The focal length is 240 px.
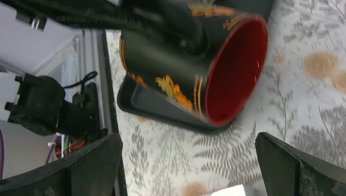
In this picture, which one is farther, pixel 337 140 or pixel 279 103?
pixel 279 103

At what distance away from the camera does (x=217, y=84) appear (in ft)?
0.824

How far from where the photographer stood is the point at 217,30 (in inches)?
7.11

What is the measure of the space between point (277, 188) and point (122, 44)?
0.606 feet

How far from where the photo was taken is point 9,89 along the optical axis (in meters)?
0.380

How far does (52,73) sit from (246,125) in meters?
0.573

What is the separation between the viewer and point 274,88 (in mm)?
318

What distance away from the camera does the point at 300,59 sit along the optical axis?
1.027ft

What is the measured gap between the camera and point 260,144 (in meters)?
0.139

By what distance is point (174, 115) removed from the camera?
1.291ft

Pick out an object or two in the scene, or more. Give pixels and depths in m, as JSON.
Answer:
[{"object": "mug", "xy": [174, 61], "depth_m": 0.197}]

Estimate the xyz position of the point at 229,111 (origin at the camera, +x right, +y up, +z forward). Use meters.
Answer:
(0.059, -0.014, 0.244)

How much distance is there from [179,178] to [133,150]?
0.108 meters

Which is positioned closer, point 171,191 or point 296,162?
point 296,162

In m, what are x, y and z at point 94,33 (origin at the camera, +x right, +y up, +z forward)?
(-0.201, 0.167, 0.645)

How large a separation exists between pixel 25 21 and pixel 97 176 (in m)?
0.133

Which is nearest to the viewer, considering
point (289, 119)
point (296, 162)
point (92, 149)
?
point (296, 162)

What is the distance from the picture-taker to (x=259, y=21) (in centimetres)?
20.0
